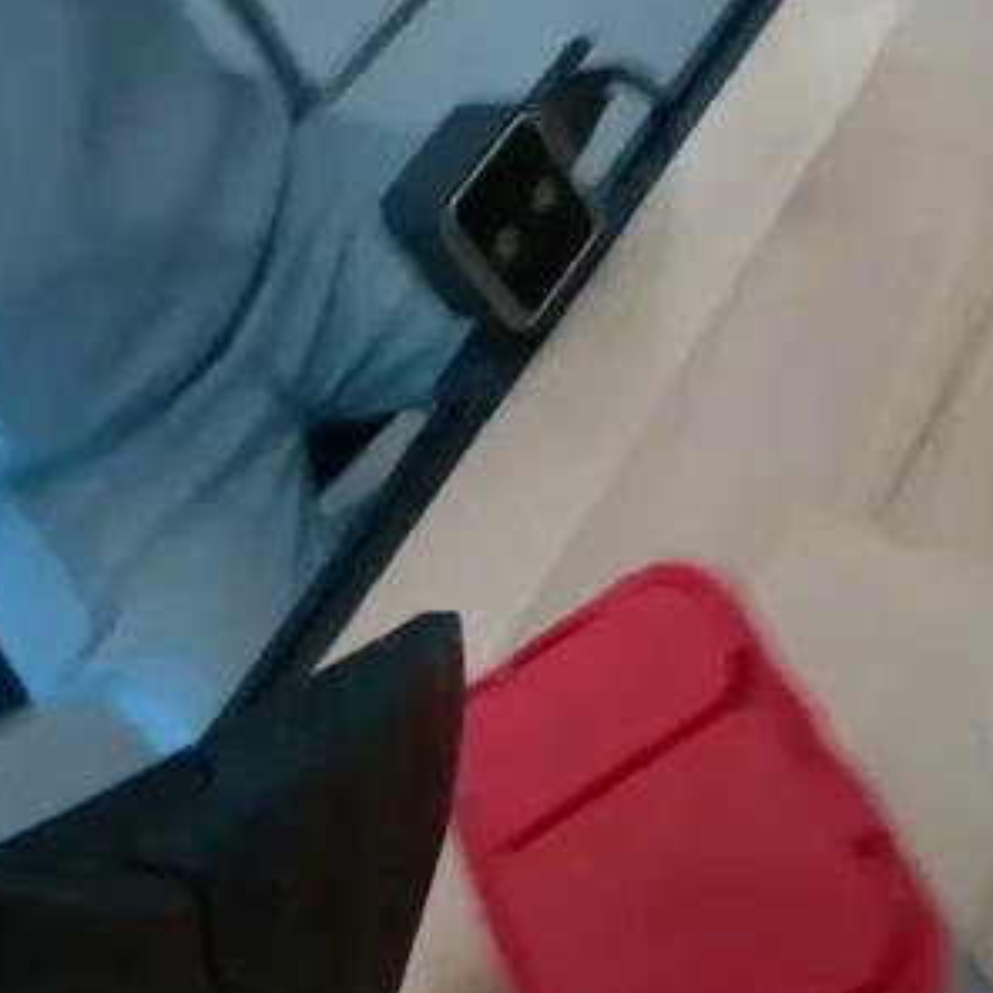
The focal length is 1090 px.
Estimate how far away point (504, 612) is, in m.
0.26
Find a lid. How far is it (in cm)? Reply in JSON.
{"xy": [702, 897], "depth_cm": 11.9}
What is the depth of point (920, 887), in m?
0.12
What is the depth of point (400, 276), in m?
0.75
